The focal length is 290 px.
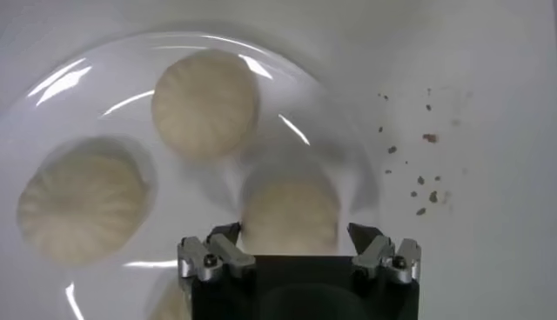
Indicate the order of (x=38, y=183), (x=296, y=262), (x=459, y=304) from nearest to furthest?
(x=296, y=262) < (x=38, y=183) < (x=459, y=304)

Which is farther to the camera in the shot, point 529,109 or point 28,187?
point 529,109

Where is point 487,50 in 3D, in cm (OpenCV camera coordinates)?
(20.0, -10.7, 27.4)

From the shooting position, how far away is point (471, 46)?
273 millimetres

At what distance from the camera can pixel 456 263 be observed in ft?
0.859

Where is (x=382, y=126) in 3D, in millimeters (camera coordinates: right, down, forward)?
(92, -32, 259)

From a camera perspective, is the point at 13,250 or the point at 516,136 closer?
the point at 13,250

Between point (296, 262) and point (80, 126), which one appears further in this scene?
point (80, 126)

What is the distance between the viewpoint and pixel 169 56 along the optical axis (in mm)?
216

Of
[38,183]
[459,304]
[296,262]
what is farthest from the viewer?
[459,304]

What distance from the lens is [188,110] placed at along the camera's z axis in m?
0.223

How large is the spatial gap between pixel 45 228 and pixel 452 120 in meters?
0.353

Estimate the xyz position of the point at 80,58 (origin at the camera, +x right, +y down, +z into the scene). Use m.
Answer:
(-0.165, -0.084, 0.231)

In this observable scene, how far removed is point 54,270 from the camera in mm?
221

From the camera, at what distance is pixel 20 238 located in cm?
21.9

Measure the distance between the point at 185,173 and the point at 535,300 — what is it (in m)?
0.346

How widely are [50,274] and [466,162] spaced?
36.9 cm

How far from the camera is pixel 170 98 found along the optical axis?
222 mm

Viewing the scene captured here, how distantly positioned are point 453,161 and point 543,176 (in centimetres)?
9.5

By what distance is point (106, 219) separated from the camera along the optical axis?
0.217 metres

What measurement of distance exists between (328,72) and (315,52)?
0.070 feet

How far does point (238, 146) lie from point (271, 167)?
1.33 inches

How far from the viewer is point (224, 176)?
9.45 inches
